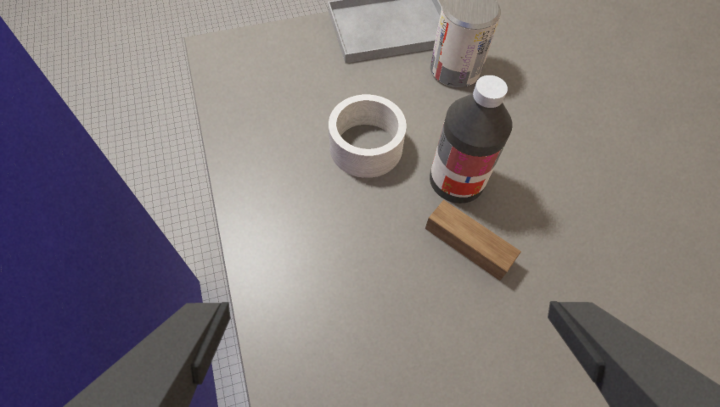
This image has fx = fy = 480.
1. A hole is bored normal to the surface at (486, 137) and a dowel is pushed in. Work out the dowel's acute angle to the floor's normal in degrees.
About 56°
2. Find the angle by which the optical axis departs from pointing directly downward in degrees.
About 30°
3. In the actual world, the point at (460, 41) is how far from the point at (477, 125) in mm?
About 182 mm
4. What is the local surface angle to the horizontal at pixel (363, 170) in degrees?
About 90°
